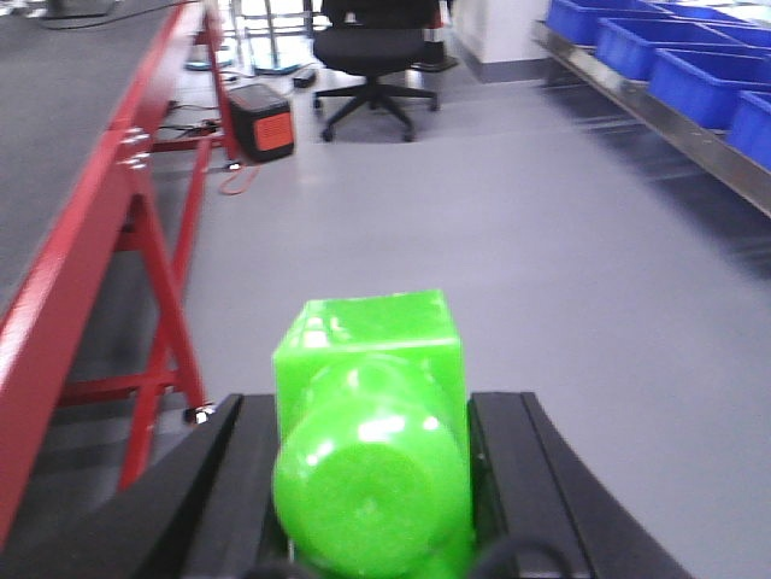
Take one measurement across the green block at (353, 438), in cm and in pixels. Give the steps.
Physical size ~ 3.1 cm
Edge pixels: (282, 442), (467, 433)
Size in the image = sqrt((467 - 282)**2 + (442 - 433)**2) = 185 px
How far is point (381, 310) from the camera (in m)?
0.119
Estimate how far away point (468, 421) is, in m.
0.105
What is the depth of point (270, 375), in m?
1.601
